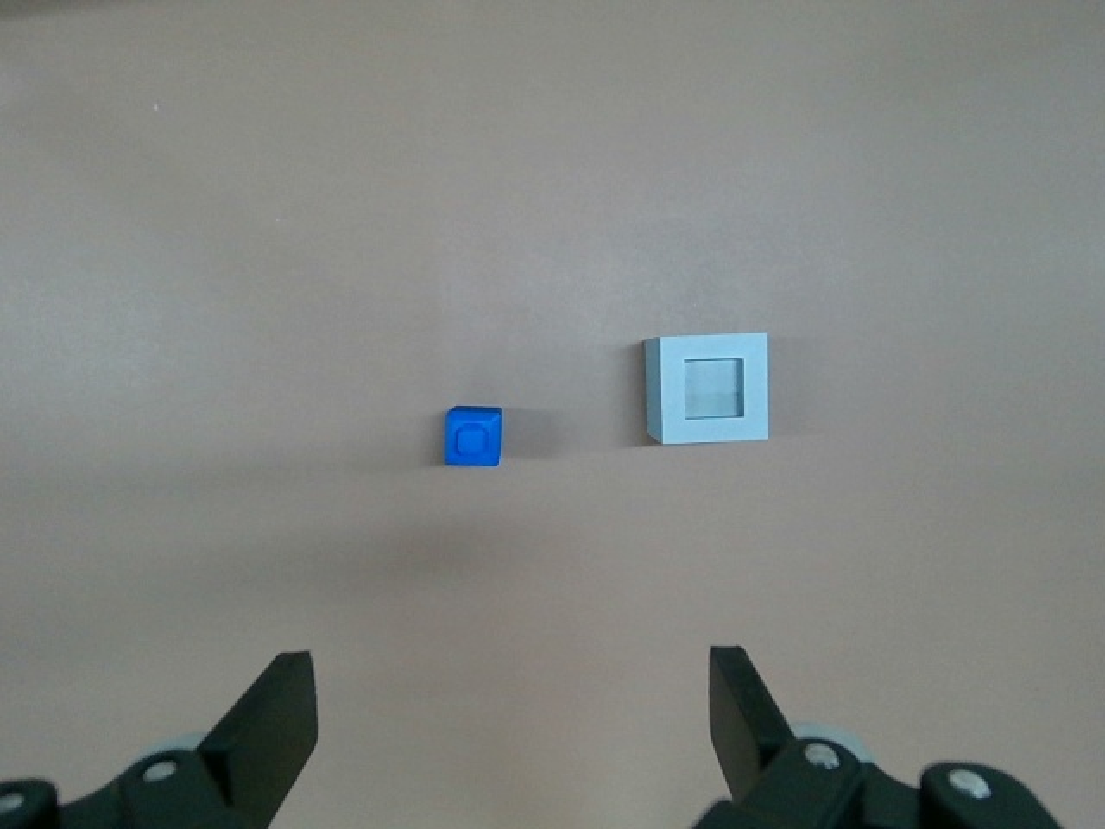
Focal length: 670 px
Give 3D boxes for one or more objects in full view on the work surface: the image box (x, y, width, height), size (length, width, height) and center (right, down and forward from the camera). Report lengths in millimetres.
- small blue cube: [444, 406, 58, 60], [47, 45, 75], [-68, 16, 597] mm

